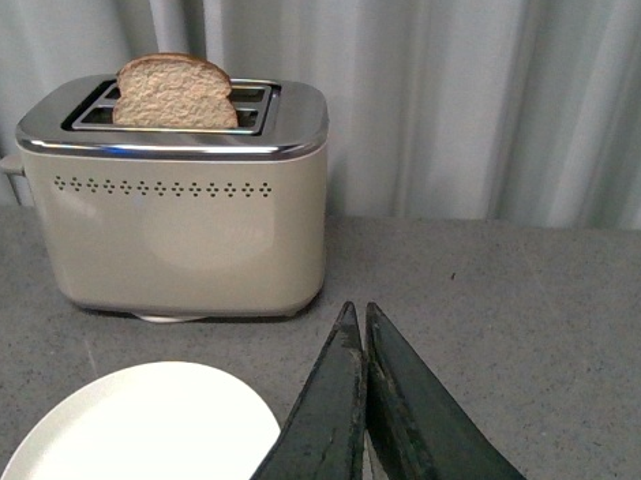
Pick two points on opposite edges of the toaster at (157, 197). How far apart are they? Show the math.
Actual size ≈ 23.7 cm
Endpoints: (32, 194), (325, 203)
Apparent size = √((325 - 32)² + (203 - 194)²) = 293 px
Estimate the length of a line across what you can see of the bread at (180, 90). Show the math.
Actual size ≈ 9.0 cm
Endpoints: (119, 89), (230, 92)
Apparent size = √((230 - 119)² + (92 - 89)²) = 111 px
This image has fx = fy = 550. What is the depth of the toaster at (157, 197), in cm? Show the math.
Depth = focal length × actual size / apparent size = 550 × 23.7 / 293 = 44.5 cm
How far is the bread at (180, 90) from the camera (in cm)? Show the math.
Depth = focal length × actual size / apparent size = 550 × 9.0 / 111 = 44.6 cm
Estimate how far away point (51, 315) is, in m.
0.505
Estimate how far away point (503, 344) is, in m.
0.477
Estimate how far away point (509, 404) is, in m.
0.423
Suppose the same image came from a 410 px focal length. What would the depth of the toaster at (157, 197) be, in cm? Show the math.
Depth = focal length × actual size / apparent size = 410 × 23.7 / 293 = 33.2 cm
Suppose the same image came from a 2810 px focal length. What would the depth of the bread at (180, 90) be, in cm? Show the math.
Depth = focal length × actual size / apparent size = 2810 × 9.0 / 111 = 227.8 cm
